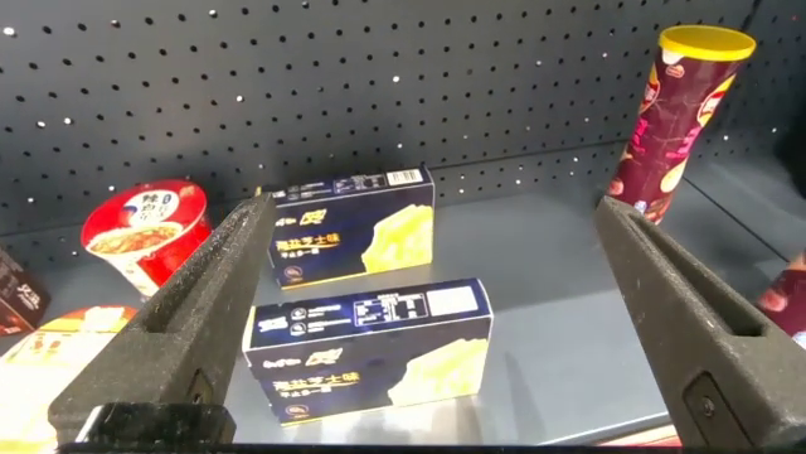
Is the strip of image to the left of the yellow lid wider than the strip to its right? yes
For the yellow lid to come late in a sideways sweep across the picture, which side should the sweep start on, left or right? left
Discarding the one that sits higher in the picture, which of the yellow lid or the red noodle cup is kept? the red noodle cup
